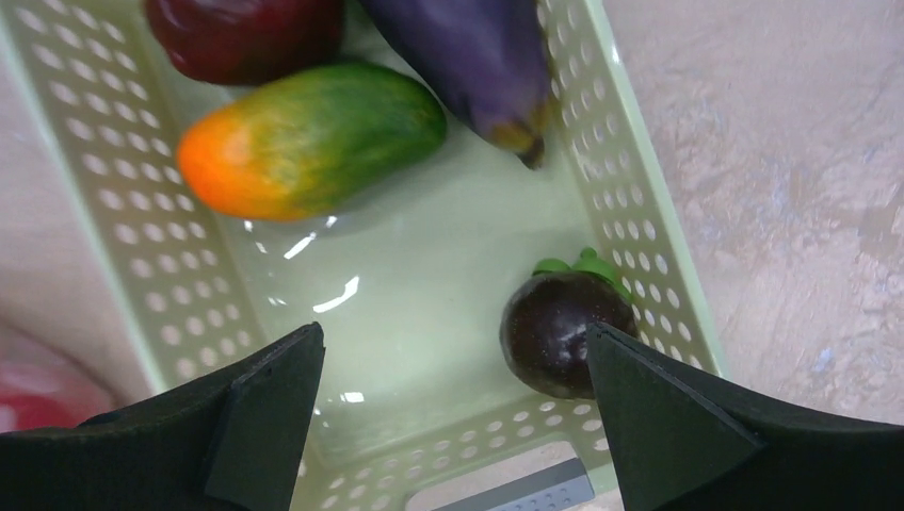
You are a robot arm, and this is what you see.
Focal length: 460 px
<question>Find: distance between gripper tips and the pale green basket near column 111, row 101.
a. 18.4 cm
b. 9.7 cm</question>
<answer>a</answer>
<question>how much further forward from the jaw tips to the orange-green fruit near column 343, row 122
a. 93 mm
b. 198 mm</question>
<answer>a</answer>
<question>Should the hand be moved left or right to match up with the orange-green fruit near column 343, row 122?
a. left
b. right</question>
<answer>a</answer>
